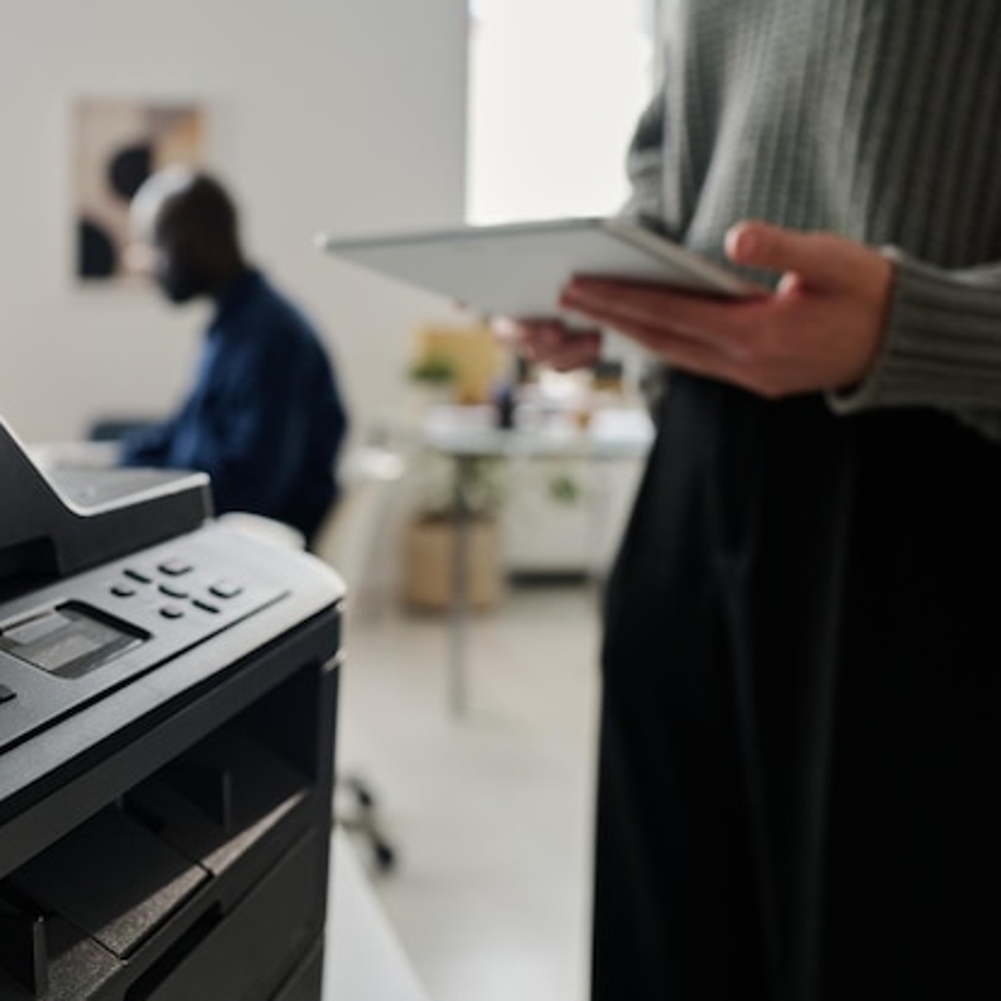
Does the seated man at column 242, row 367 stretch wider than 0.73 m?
No.
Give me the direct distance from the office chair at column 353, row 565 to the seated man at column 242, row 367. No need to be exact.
The office chair at column 353, row 565 and the seated man at column 242, row 367 are 0.5 m apart.
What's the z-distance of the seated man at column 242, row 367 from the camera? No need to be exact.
Relative to the camera, the seated man at column 242, row 367 sits at a depth of 3.8 m.
